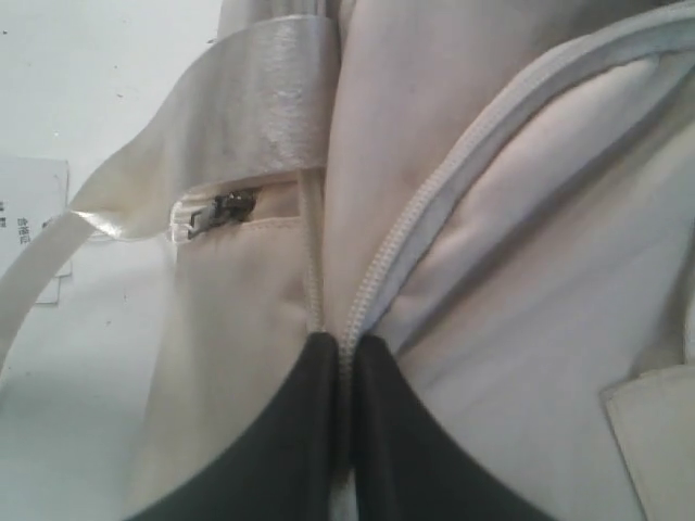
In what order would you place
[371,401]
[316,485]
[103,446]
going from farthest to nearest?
1. [103,446]
2. [371,401]
3. [316,485]

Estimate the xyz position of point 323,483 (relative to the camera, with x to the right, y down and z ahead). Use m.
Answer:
(-0.003, 0.031, 0.067)

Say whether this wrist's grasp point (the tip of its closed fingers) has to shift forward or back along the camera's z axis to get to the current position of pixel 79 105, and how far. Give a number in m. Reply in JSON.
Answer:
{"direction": "forward", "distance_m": 0.136}

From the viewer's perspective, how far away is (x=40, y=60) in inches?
10.13

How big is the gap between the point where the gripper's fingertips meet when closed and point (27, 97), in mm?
221

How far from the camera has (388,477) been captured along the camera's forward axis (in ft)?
0.224

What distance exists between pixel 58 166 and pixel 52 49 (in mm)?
61

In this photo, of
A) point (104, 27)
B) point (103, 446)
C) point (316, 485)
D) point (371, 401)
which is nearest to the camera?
point (316, 485)

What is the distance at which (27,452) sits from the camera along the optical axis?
213 millimetres

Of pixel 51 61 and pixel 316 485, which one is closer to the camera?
pixel 316 485

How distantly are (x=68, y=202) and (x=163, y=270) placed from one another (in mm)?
51

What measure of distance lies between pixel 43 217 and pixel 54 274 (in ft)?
0.091

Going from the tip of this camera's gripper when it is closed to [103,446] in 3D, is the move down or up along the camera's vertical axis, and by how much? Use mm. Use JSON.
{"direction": "down", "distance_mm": 53}

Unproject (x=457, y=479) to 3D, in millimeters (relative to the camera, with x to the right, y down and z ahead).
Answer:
(14, 30, 69)

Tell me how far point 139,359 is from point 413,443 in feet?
0.609

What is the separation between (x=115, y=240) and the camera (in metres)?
0.240

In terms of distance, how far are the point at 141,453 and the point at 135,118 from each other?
0.152 metres

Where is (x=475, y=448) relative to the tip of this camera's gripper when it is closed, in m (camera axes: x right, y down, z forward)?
(0.041, 0.034, 0.050)

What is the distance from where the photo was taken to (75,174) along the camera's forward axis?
0.811 ft

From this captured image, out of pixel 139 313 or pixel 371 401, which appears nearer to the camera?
pixel 371 401

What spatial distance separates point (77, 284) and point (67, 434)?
0.202ft

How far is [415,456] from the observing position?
7.4 centimetres

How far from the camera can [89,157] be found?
0.251 m

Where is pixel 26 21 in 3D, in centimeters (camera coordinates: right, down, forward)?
(-15.4, -10.6, 26.0)

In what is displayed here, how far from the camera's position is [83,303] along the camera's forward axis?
0.233 metres

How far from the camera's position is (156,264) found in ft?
0.804
